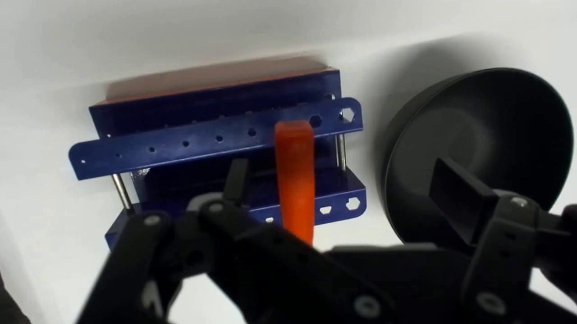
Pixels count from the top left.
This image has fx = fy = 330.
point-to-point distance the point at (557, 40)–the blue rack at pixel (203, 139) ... 13in
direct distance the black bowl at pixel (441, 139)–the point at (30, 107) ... 15in
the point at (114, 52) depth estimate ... 11in
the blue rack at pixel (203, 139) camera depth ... 9in
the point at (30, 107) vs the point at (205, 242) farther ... the point at (30, 107)
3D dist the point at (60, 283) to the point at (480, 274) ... 15in
